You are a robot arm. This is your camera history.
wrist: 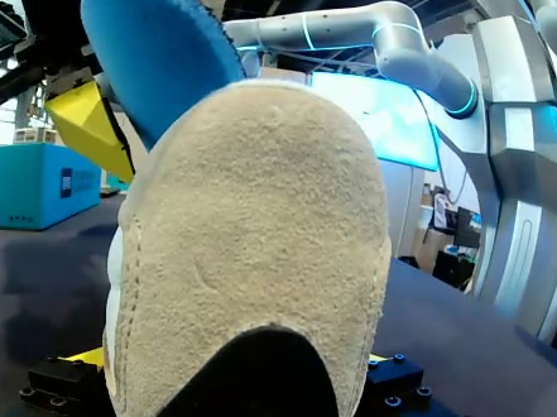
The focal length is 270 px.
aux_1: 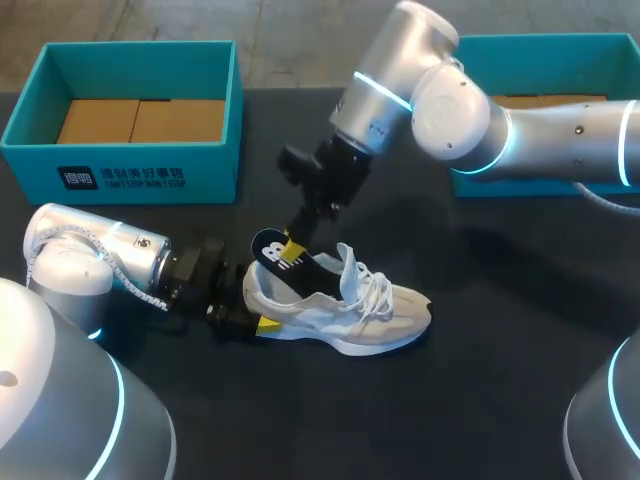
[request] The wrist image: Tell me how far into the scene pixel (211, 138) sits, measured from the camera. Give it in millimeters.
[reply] 61
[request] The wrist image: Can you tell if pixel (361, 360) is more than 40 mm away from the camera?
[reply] Yes
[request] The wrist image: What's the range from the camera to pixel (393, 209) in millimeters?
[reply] 2592
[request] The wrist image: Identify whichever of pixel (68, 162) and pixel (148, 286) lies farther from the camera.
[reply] pixel (68, 162)
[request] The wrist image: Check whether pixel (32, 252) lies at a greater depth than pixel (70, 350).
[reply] Yes
